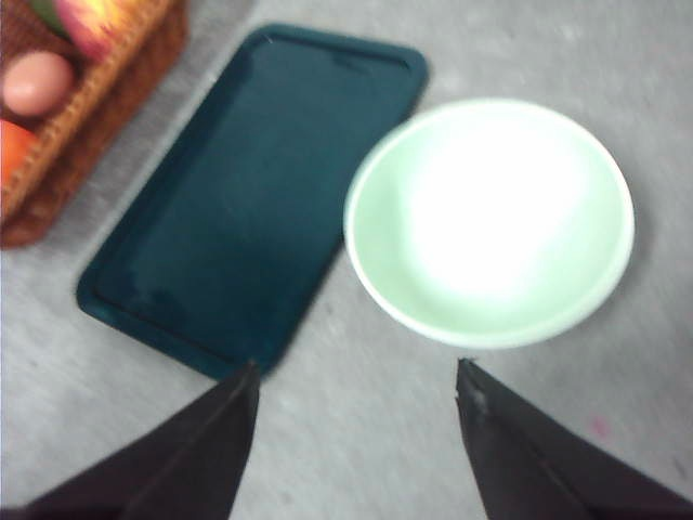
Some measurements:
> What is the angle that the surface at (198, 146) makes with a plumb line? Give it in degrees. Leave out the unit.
90
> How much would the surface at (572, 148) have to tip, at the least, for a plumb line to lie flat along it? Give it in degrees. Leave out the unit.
28
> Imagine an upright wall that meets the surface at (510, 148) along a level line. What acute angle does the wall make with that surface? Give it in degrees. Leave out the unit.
23
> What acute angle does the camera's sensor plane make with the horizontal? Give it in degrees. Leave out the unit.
27
